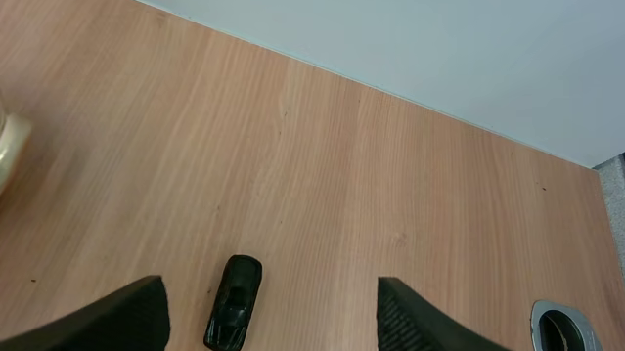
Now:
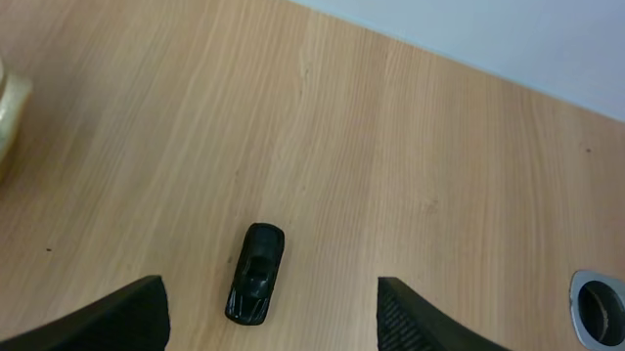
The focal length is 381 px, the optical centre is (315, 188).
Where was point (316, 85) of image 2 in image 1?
[294, 127]
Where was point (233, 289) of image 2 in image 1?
[212, 319]
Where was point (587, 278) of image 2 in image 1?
[546, 307]
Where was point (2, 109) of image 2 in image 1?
[4, 148]
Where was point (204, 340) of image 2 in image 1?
out of view
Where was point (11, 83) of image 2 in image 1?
[12, 123]
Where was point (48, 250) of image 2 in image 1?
[33, 281]
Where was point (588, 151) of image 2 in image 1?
[544, 189]
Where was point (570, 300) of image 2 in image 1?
[531, 329]
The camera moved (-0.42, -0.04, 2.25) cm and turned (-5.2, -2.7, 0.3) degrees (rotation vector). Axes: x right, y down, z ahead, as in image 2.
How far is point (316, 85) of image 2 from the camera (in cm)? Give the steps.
In image 1: (294, 127)
Lens distortion: small
With the camera's turn undone = (294, 127) rotated by (5.2, 2.7, -0.3) degrees = (311, 91)
Disparity in y = 91 - 85 = 6 px, too small to triangulate
Estimated depth ≈ 33.4 cm
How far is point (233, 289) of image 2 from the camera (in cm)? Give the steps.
In image 1: (212, 319)
Lens distortion: small
With the camera's turn undone = (212, 319) rotated by (5.2, 2.7, -0.3) degrees = (234, 281)
Disparity in y = 281 - 289 = -8 px, too small to triangulate
Estimated depth ≈ 24.8 cm
